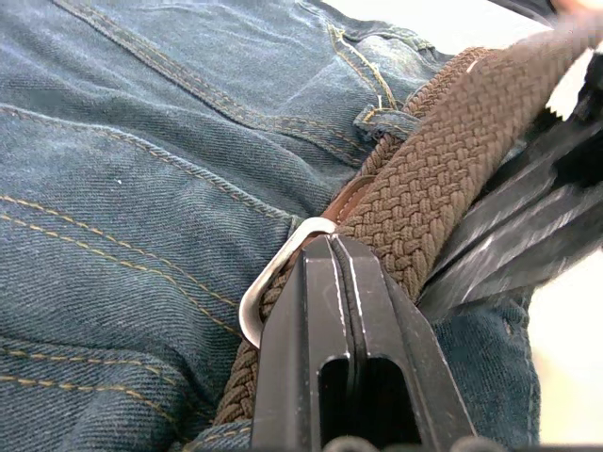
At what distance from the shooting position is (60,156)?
4.65 inches

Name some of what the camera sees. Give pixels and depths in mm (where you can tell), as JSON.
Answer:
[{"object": "braided belt", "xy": [424, 180], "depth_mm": 104}, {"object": "silver buckle", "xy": [274, 283]}]

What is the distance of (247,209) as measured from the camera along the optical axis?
0.125 metres

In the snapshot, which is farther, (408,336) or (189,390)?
(189,390)

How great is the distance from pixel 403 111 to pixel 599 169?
85 millimetres

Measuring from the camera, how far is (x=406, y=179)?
10.7 cm

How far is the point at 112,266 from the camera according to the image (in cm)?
10.2

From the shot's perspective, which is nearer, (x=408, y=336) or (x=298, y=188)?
(x=408, y=336)

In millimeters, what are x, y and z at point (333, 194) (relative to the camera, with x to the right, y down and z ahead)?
(12, -11, 142)

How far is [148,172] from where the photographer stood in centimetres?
12.1

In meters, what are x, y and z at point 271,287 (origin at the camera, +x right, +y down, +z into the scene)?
(-0.008, 0.017, 0.099)

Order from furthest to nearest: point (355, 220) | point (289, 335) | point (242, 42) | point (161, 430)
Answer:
point (242, 42) → point (355, 220) → point (161, 430) → point (289, 335)

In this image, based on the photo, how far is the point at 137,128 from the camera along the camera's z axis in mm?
137

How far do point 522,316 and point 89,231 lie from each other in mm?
147

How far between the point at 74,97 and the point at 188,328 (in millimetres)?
102

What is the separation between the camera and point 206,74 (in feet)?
0.599

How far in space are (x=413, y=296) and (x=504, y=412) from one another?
61mm

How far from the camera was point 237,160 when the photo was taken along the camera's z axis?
139 mm
